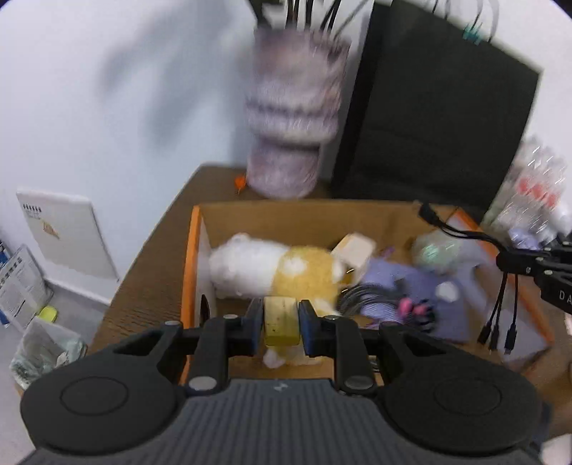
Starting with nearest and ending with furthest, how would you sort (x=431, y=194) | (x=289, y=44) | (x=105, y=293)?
1. (x=289, y=44)
2. (x=431, y=194)
3. (x=105, y=293)

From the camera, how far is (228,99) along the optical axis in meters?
0.39

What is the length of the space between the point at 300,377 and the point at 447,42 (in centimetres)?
39.6

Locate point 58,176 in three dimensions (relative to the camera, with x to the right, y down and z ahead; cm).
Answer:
(-58.7, -16.7, 50.2)

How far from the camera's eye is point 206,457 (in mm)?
35

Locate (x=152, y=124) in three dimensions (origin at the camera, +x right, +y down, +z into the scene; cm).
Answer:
(-24.0, -21.3, 42.0)

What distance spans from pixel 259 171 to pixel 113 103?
0.34m

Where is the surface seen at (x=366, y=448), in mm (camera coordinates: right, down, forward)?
(16, 40, 37)

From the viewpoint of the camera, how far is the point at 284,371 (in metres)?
0.19

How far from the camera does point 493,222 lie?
0.42m

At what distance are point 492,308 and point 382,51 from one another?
32.3cm

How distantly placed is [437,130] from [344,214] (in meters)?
0.18

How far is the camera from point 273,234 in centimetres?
26.4

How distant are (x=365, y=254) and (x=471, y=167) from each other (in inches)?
8.98

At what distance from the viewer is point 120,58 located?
331 mm

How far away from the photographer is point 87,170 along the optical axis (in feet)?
1.60

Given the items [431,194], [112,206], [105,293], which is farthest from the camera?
[105,293]

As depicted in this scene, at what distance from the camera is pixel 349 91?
0.36 metres

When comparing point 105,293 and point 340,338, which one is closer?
point 340,338

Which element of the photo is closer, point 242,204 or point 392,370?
point 392,370

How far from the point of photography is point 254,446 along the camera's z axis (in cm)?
3.9

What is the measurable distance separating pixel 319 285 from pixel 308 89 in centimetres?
21.1

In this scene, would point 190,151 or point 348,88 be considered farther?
point 190,151
